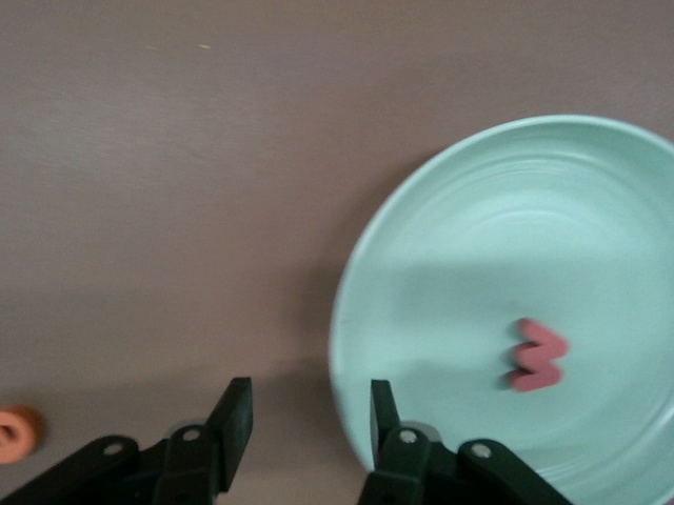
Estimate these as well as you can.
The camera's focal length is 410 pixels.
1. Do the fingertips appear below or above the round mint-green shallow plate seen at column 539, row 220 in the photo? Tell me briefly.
The fingertips appear below the round mint-green shallow plate seen at column 539, row 220 in the photo.
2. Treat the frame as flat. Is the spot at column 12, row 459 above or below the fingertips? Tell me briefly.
In the frame, the spot at column 12, row 459 is below the fingertips.
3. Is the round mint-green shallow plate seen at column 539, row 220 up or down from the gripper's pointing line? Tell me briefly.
Shift up.
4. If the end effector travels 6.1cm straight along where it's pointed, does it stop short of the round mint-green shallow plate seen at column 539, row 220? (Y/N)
N.
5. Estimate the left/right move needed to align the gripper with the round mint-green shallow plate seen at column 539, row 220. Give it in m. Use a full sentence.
The left-right offset of the round mint-green shallow plate seen at column 539, row 220 with respect to the end effector is 0.108m to the right.
